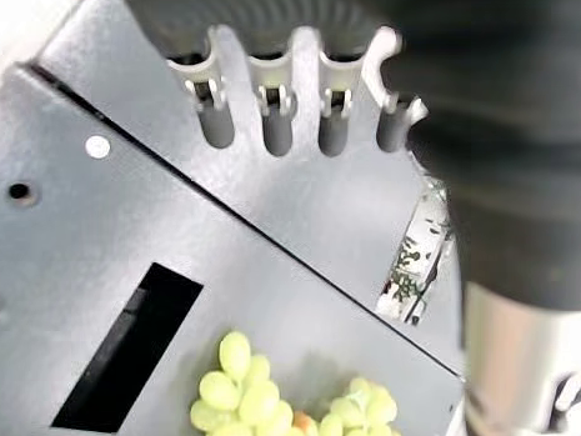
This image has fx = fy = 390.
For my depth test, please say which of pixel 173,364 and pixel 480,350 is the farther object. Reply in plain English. Comparing how far pixel 173,364 and pixel 480,350 are from the camera, the farther is pixel 173,364.
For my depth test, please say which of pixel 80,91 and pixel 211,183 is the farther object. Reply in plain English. Comparing how far pixel 80,91 and pixel 211,183 are from the camera, the farther is pixel 211,183.
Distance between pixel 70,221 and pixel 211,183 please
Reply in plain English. Between pixel 70,221 and pixel 211,183, the distance is 2.9 inches.
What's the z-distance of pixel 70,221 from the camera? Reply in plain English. The range from the camera to pixel 70,221 is 7.3 inches.
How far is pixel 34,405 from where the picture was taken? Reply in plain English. The z-distance from the camera to pixel 34,405 is 7.2 inches.
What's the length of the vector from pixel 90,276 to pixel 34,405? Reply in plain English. The actual distance between pixel 90,276 and pixel 34,405 is close to 2.5 inches.
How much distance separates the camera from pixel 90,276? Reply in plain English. The depth of pixel 90,276 is 7.6 inches.
